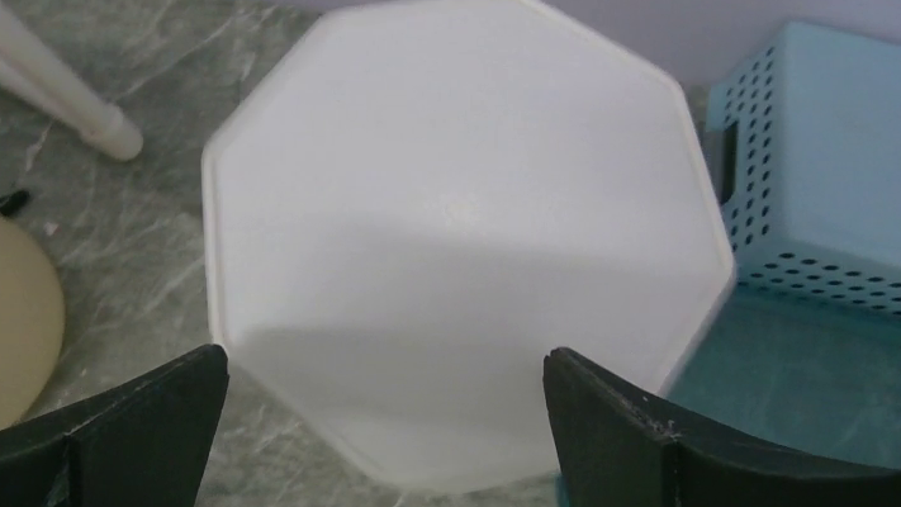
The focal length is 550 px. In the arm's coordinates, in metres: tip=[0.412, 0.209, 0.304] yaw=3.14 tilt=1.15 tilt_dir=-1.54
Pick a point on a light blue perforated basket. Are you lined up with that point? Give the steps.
Light blue perforated basket: pixel (828, 99)
Going straight down, the gripper lands at: (427, 417)
Offset right in the image ≈ 0.292 m
Offset up in the image ≈ 0.215 m
Image right, in the arm's axes = (cos(yaw), sin(yaw)) = (cos(3.14), sin(3.14)) = (-1.000, 0.002)
Image up, in the arm's axes = (-sin(yaw), cos(yaw)) = (-0.002, -1.000)
Move = offset right × image right + offset up × image up = 0.292 × (-1.000, 0.002) + 0.215 × (-0.002, -1.000) = (-0.292, -0.214) m
Goal = tip + move = (0.412, 0.209) + (-0.292, -0.214) = (0.120, -0.005) m
Distance to move = √((-0.292)² + (-0.214)²) = 0.362 m
Lined up (within 0.02 m)? 0.362 ≥ 0.02, so no
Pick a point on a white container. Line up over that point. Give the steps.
White container: pixel (461, 217)
Going straight down, the gripper lands at: (427, 417)
Offset right in the image ≈ 0.022 m
Offset up in the image ≈ 0.047 m
Image right, in the arm's axes = (cos(yaw), sin(yaw)) = (cos(3.14), sin(3.14)) = (-1.000, 0.002)
Image up, in the arm's axes = (-sin(yaw), cos(yaw)) = (-0.002, -1.000)
Move = offset right × image right + offset up × image up = 0.022 × (-1.000, 0.002) + 0.047 × (-0.002, -1.000) = (-0.022, -0.047) m
Goal = tip + move = (0.412, 0.209) + (-0.022, -0.047) = (0.390, 0.162) m
Distance to move = √((-0.022)² + (-0.047)²) = 0.052 m
Lined up to begin with (within 0.02 m)? 0.052 ≥ 0.02, so no
